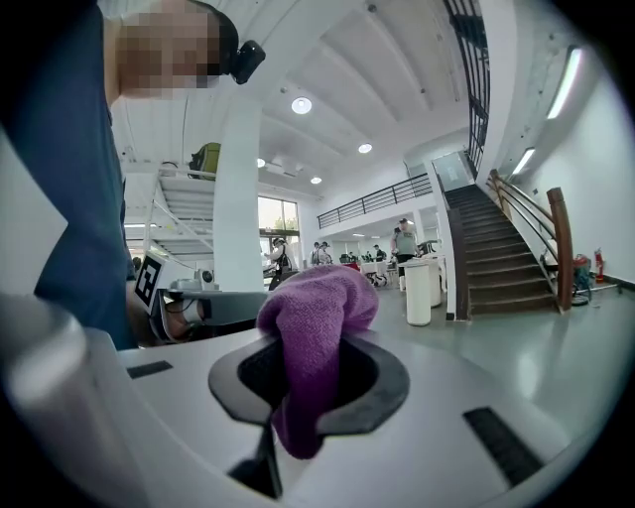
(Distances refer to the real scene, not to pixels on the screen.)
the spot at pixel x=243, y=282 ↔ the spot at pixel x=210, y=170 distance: 0.85 m
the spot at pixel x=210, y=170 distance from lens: 0.89 m
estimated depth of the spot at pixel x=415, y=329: 1.39 m
